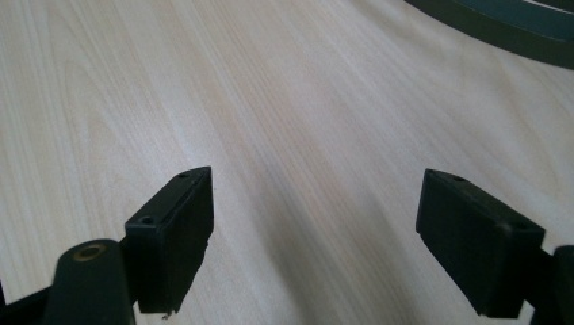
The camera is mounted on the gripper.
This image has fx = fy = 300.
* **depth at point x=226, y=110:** 6 in
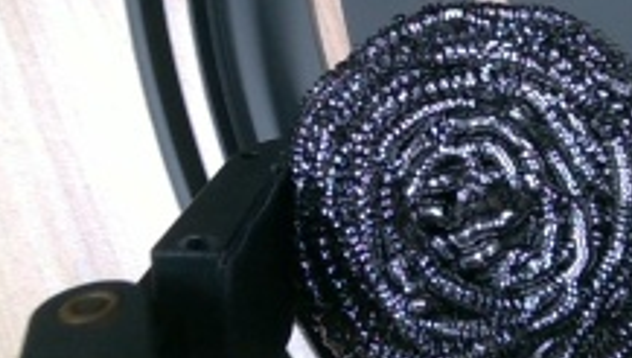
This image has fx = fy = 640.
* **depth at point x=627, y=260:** 3 in
